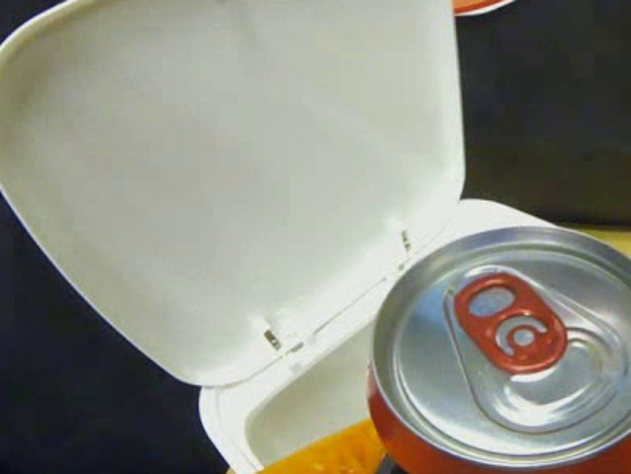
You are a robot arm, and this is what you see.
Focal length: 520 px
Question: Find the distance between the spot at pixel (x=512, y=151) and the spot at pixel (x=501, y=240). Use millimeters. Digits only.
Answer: 391

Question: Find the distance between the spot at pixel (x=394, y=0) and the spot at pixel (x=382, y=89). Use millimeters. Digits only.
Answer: 44

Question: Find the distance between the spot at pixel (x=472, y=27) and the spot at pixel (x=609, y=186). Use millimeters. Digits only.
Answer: 223

